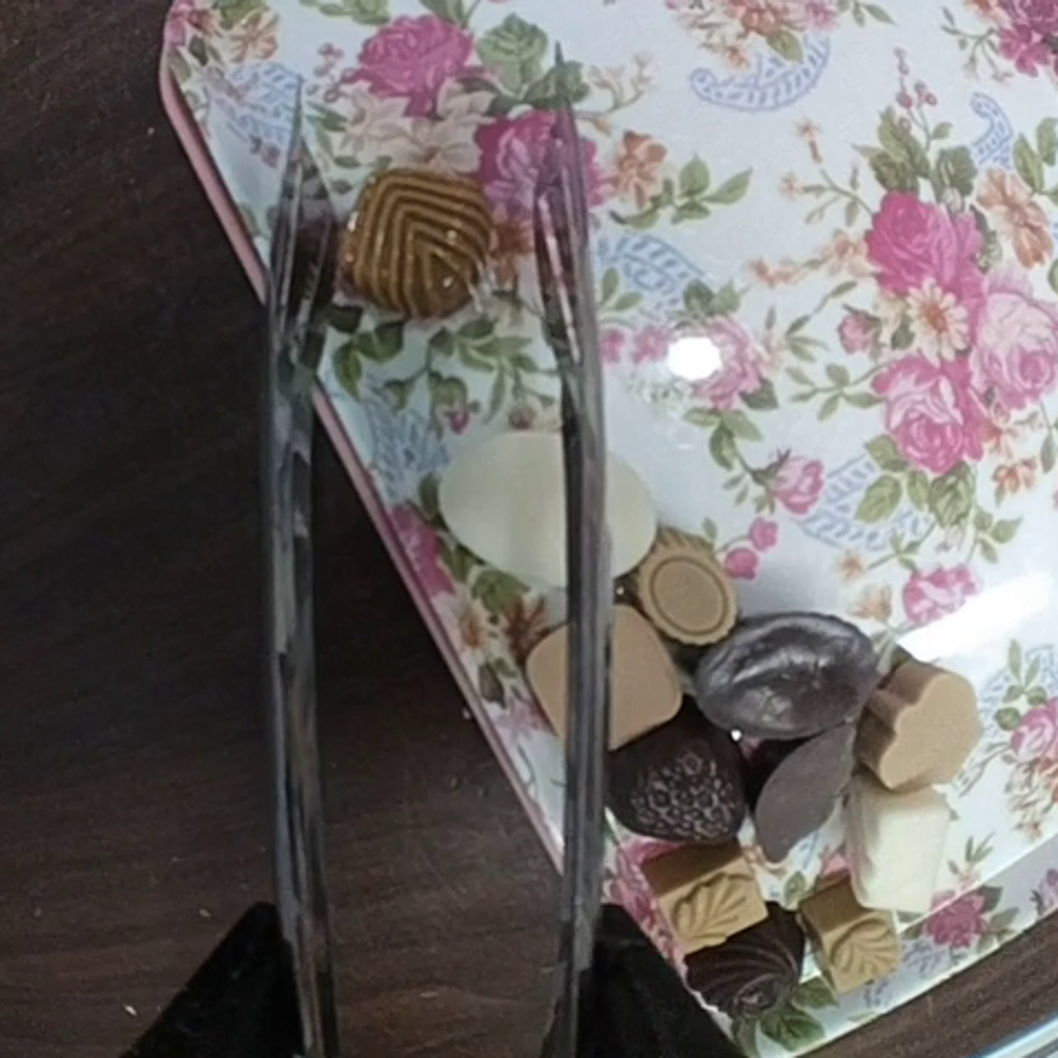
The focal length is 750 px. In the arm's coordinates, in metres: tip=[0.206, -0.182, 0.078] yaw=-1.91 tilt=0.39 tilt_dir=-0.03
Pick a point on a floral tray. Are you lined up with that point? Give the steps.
Floral tray: pixel (808, 267)
Where the gripper would land: (473, 772)
Error right in the image ≈ 0.072 m
Error up in the image ≈ 0.111 m
Image right, in the arm's axes = (cos(yaw), sin(yaw)) = (cos(-1.91), sin(-1.91)) = (-0.333, -0.943)
Image up, in the arm's axes = (-sin(yaw), cos(yaw)) = (0.943, -0.333)
Move = error right × image right + error up × image up = 0.072 × (-0.333, -0.943) + 0.111 × (0.943, -0.333) = (0.081, -0.105) m
New position = tip + move = (0.206, -0.182) + (0.081, -0.105) = (0.287, -0.287) m
Distance to move = √(0.081² + (-0.105)²) = 0.133 m
Lined up (within 0.02 m)? 0.133 ≥ 0.02, so no
